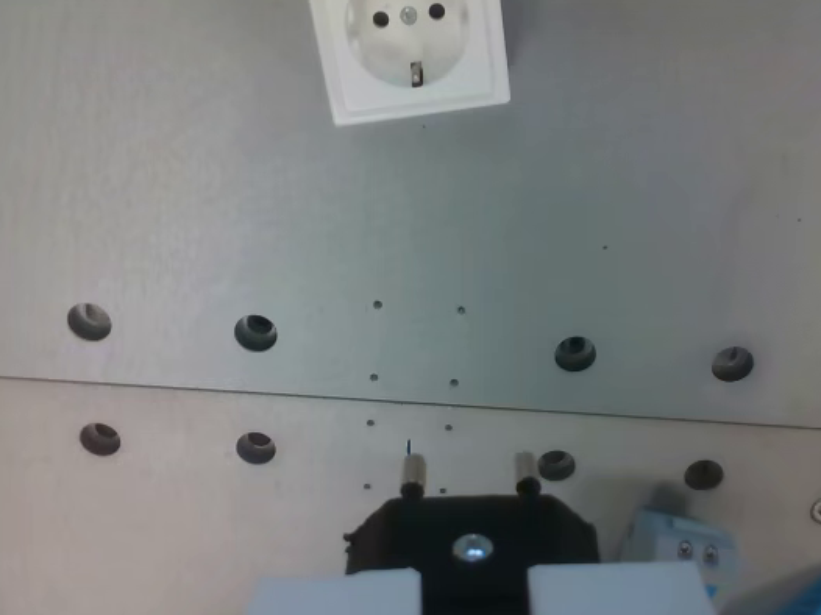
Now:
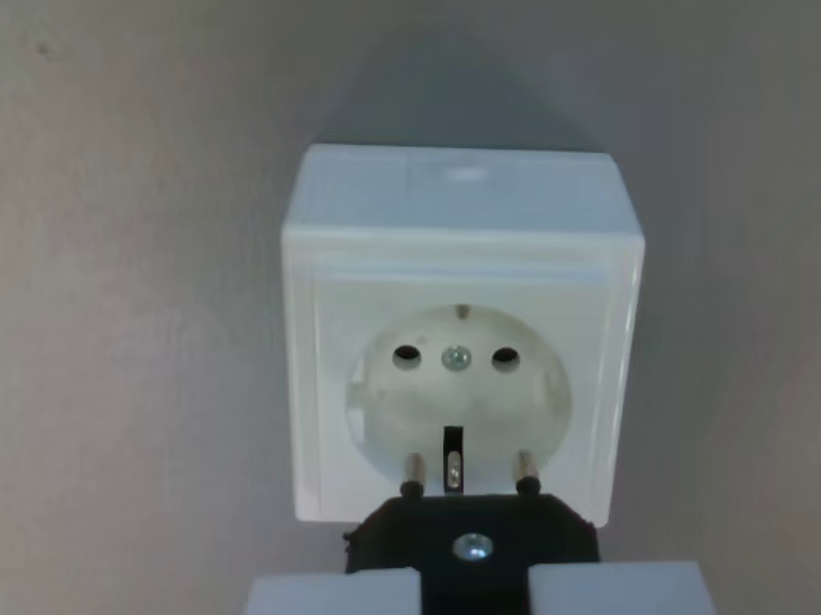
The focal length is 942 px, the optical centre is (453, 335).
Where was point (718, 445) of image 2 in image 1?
[598, 89]
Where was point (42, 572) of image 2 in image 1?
[194, 250]
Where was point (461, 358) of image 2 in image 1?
[411, 14]
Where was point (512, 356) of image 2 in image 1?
[441, 12]
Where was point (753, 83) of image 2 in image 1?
out of view
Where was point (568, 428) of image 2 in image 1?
[473, 33]
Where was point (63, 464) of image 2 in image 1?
[197, 168]
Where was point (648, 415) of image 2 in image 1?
[549, 75]
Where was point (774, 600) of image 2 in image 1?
[661, 201]
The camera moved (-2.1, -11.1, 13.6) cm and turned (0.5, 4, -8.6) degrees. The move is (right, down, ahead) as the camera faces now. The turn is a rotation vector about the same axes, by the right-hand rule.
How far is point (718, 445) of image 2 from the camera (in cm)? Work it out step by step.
Same point in image 1: (598, 89)
Lens distortion: small
Corrected for the turn = (598, 89) rotated by (-0.5, -4, 8.6) degrees = (565, 119)
Parallax in y = 119 − 445 = -326 px
Pixels from centre = 119 − 335 = -216 px
Depth = (focal length × move down − pixels from centre × move ahead) ÷ parallax = (942 × (-11.1) − (-216) × 13.6) ÷ (-326) = (-10456.2 − (-2937.6)) ÷ (-326) = -7518.6 ÷ (-326) = 23.1 cm
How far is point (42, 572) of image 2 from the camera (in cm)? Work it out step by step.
Same point in image 1: (194, 250)
Lens distortion: small
Corrected for the turn = (194, 250) rotated by (-0.5, -4, 8.6) degrees = (138, 213)
Parallax in y = 213 − 572 = -359 px
Pixels from centre = 213 − 335 = -122 px
Depth = (focal length × move down − pixels from centre × move ahead) ÷ parallax = (942 × (-11.1) − (-122) × 13.6) ÷ (-359) = (-10456.2 − (-1659.2)) ÷ (-359) = -8797 ÷ (-359) = 24.5 cm
